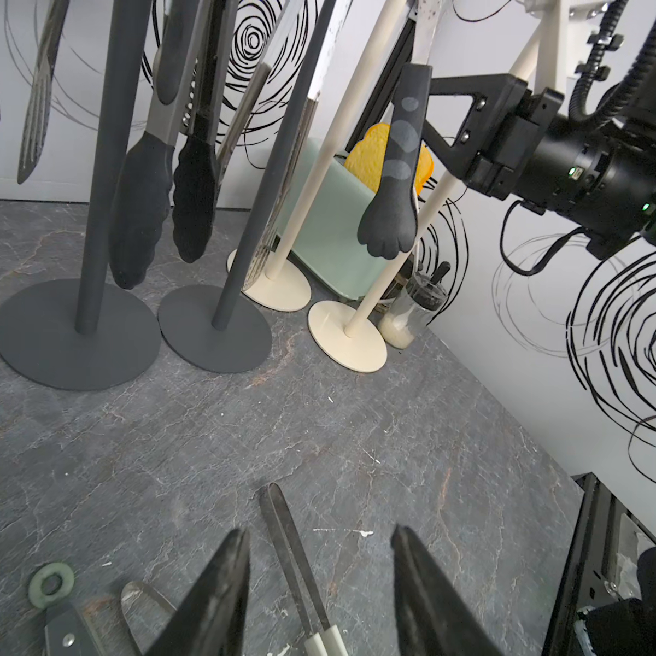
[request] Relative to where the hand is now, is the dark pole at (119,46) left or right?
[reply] left
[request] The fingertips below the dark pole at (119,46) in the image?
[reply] yes
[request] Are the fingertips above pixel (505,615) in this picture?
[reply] yes
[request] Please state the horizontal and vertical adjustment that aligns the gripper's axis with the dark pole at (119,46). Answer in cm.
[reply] left: 11.9, up: 13.2
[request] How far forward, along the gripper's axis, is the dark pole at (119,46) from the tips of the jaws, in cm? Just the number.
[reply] 20.7
